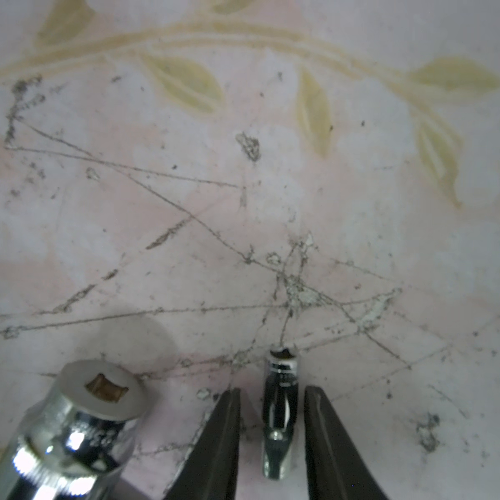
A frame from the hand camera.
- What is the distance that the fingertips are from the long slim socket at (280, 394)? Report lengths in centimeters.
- 0.7 cm.
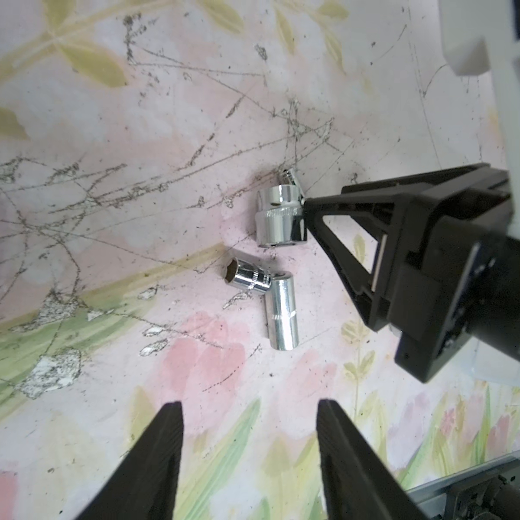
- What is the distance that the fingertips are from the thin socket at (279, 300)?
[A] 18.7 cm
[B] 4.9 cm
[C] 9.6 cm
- [C] 9.6 cm
